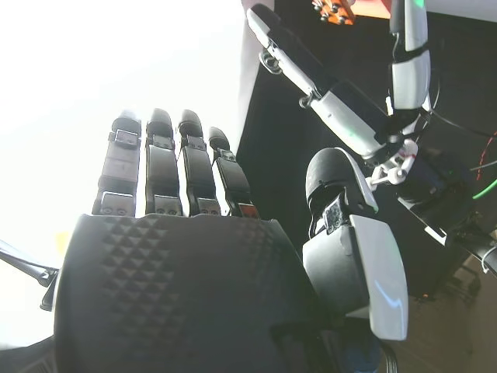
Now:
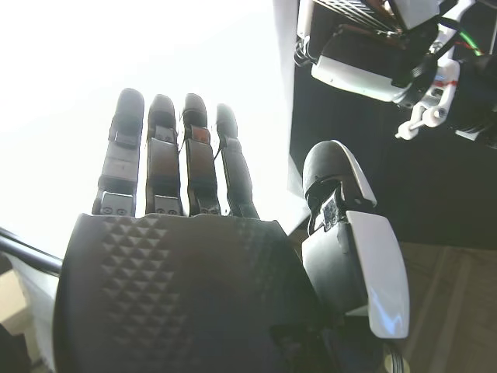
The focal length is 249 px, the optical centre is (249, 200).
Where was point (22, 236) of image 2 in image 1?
out of view
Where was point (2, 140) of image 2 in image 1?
out of view
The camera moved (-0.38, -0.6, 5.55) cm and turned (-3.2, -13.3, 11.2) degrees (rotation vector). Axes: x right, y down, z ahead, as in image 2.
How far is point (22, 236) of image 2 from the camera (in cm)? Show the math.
Match in image 1: out of view, so can't triangulate
Depth ≈ 34.2 cm
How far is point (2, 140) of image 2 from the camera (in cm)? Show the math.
Match in image 1: out of view, so can't triangulate
Depth ≈ 27.8 cm
